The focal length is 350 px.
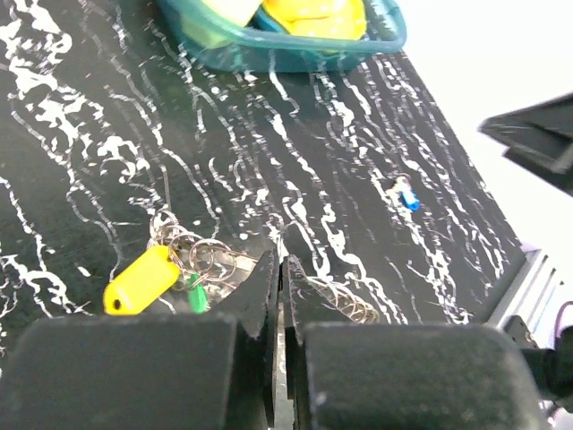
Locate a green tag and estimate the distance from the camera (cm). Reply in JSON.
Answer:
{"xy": [195, 294], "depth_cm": 30.8}

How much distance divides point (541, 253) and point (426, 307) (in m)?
0.381

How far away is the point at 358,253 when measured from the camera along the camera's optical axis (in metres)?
0.425

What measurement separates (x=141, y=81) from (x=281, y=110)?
0.165 metres

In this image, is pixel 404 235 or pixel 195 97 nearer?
pixel 195 97

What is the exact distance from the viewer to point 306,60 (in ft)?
1.483

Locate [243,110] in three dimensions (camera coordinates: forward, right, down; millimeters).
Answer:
(406, -52, -125)

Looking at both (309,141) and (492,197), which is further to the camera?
(492,197)

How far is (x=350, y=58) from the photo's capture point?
0.494 metres

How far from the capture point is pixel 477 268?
0.546m

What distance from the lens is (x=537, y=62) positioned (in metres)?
0.563

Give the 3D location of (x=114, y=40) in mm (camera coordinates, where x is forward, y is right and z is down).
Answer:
(350, -176, -180)

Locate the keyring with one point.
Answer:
(348, 304)

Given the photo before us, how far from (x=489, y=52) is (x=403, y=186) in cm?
31.6

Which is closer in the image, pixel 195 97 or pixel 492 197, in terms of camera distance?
pixel 195 97

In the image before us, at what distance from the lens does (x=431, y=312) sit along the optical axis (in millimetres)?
458

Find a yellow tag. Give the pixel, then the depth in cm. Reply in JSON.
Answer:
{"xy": [139, 280], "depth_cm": 26.9}

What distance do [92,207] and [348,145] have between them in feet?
1.072

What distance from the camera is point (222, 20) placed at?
1.048ft

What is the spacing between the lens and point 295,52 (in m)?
0.420
